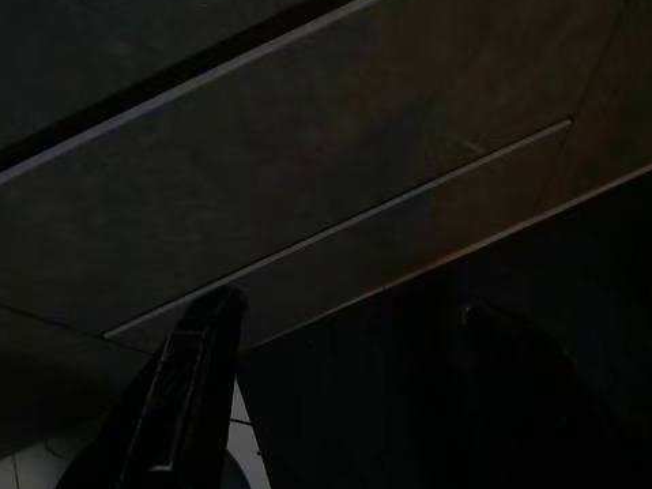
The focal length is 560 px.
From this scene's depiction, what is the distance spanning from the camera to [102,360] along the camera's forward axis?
566 millimetres

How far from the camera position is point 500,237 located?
76.0 centimetres

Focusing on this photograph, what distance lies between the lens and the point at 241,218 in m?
0.424

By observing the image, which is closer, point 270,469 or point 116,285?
point 116,285

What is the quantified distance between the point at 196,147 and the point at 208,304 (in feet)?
0.823

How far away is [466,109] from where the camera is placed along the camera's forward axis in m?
0.411

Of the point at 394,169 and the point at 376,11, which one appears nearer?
the point at 376,11

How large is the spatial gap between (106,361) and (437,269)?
17.54 inches

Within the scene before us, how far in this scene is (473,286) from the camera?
2.499ft

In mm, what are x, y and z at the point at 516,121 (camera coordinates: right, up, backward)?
(160, 103, -460)

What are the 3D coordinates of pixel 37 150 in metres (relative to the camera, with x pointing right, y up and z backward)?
(-0.150, 0.049, -0.281)

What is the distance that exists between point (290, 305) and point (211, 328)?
0.580 meters

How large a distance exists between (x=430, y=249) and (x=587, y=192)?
0.777 feet

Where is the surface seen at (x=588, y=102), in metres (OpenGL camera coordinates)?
(0.231, 0.125, -0.481)

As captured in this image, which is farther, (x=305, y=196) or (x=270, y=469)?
(x=270, y=469)

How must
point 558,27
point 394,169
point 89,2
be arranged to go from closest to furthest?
point 89,2
point 558,27
point 394,169

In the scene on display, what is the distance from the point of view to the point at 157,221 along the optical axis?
1.246 feet

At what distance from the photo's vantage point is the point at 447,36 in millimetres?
328

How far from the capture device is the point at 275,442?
2.512 ft

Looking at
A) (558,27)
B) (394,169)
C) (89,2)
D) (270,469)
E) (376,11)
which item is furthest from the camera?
(270,469)

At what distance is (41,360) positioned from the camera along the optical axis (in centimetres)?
50.8

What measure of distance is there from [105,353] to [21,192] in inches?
11.36

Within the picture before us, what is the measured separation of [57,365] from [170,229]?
23.8cm
